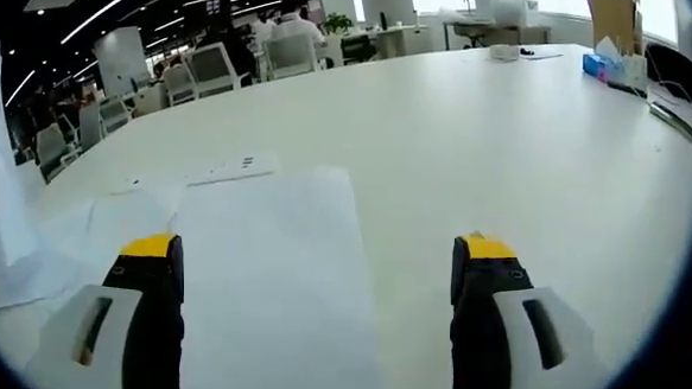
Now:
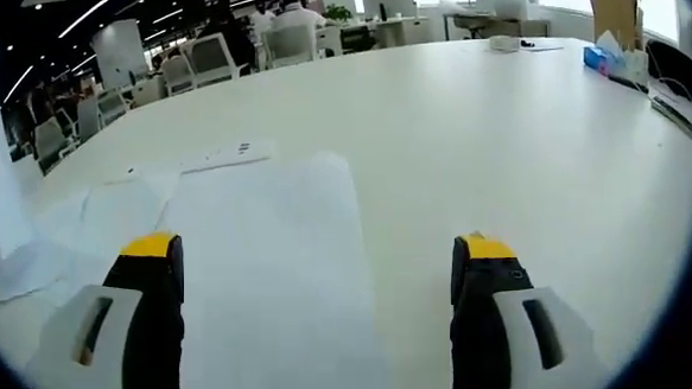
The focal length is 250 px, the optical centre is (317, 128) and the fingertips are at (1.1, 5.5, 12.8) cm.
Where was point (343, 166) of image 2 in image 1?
[344, 179]
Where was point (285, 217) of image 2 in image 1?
[288, 230]
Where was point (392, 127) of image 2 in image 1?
[392, 140]
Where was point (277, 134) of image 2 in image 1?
[279, 146]
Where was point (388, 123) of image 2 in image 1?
[389, 137]
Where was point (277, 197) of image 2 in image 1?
[280, 210]
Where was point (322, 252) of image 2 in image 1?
[323, 262]
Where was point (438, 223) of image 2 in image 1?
[437, 231]
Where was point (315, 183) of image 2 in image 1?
[316, 196]
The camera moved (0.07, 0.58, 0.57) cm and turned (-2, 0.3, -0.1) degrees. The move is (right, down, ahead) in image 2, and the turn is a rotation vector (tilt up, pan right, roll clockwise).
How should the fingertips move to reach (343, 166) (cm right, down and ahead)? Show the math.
In image 1: (344, 179)
Lens distortion: small
Corrected for the turn = (344, 179) rotated by (2, -0.3, 0.1) degrees = (342, 170)
Shift in y = 170 - 166 = 4 px, too small to triangulate
Depth by eye: about 23.1 cm
Right of the camera = (x - centre x) * depth / focal length = (343 - 317) * 23.1 / 250 = 2.4 cm
Down from the camera = (y - centre y) * depth / focal length = (166 - 128) * 23.1 / 250 = 3.5 cm
From the fingertips = (right, down, depth) - fingertips = (2.4, 3.5, 23.1) - (1.1, 5.5, 12.8) = (1.3, -2.0, 10.3) cm
If I closed now, would that point be between the fingertips? no
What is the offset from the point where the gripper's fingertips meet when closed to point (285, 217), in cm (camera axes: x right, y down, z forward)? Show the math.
In image 1: (288, 230)
Lens distortion: small
Corrected for the turn = (288, 230) rotated by (2, -0.3, 0.1) degrees = (287, 220)
Shift in y = 220 - 217 = 3 px, too small to triangulate
Depth by eye: about 18.2 cm
Right of the camera: about -2.5 cm
Down from the camera: about 6.9 cm
From the fingertips = (right, down, depth) - fingertips = (-2.5, 6.9, 18.2) - (1.1, 5.5, 12.8) = (-3.6, 1.4, 5.4) cm
If I closed now, would that point be between the fingertips? no
